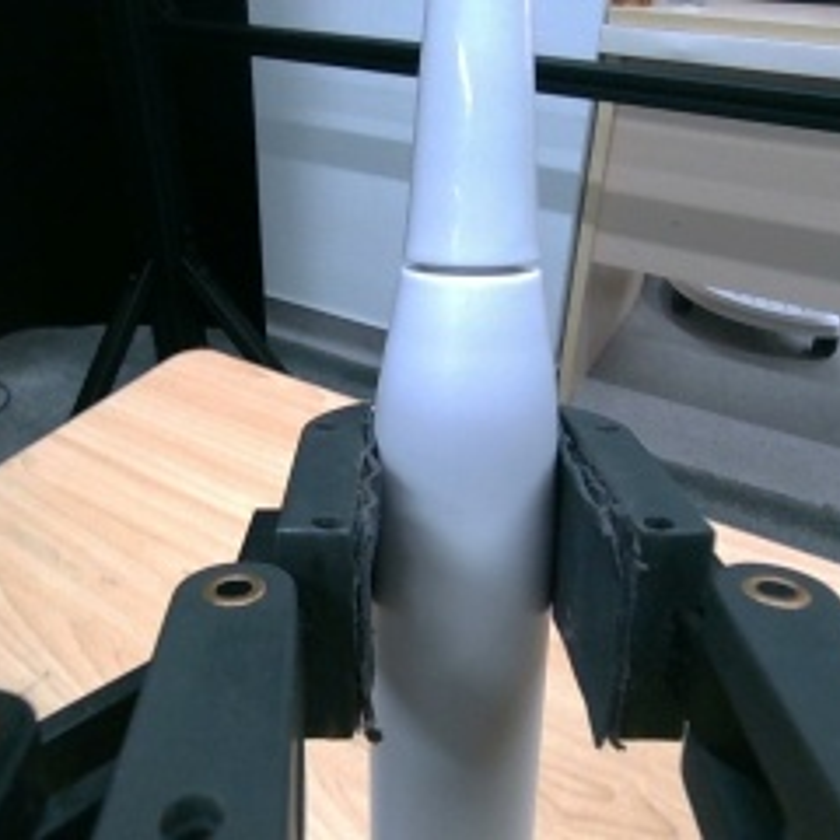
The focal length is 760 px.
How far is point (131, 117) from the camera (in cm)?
130.5
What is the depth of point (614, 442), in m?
0.093
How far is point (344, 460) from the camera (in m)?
0.089
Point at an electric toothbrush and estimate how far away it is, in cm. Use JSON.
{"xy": [463, 509], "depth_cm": 9.0}
